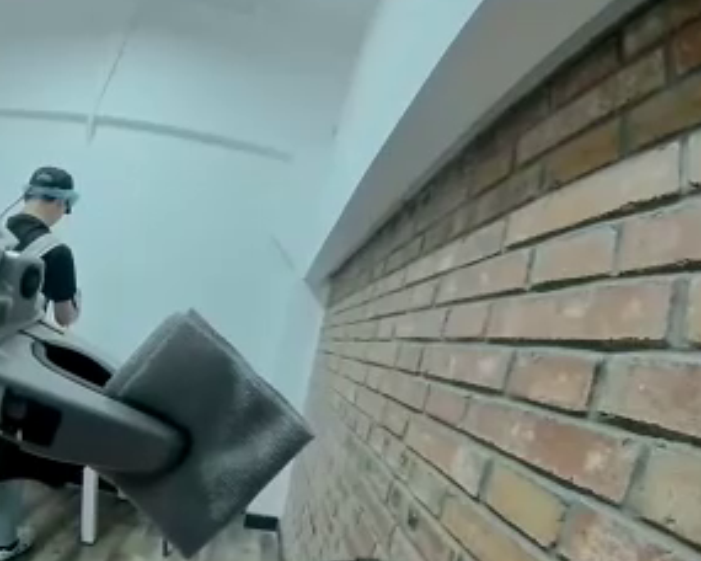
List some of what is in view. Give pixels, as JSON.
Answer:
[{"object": "person", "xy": [50, 254]}]

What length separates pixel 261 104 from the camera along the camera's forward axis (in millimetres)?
2298

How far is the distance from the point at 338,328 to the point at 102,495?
1725 mm

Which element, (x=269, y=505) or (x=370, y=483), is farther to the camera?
(x=269, y=505)

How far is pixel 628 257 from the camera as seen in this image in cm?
27.0

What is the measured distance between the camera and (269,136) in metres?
2.270

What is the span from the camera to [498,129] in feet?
1.872

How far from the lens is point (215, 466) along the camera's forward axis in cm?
16.1

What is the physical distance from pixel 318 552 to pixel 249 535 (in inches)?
43.40

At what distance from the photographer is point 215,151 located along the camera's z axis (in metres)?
2.181

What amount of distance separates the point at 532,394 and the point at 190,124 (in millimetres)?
2406

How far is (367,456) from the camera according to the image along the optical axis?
2.385 ft

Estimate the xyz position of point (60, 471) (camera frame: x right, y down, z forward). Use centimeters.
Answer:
(-17.5, 10.1, 16.8)

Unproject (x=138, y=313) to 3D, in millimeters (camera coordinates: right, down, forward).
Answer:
(-1159, 136, 1910)

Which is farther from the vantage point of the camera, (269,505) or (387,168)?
(269,505)

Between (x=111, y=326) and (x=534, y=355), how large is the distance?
84.24 inches

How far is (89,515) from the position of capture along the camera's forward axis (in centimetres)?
124.5

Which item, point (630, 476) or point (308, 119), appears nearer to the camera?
point (630, 476)
